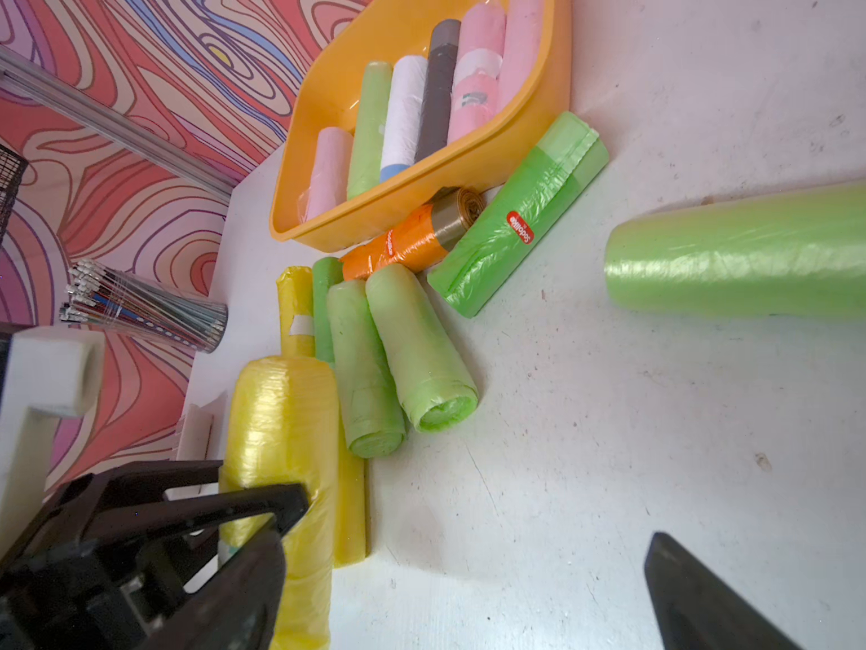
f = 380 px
[INFO] the white roll at (409,74) lateral side vs the fingertips: Left.
[INFO] fingertips → the yellow roll at (296,280): 40.6 centimeters.
[INFO] left-right and up-down from the gripper's centerline to the green roll at (567,158): Right: 6.5 centimeters / up: 7.5 centimeters.
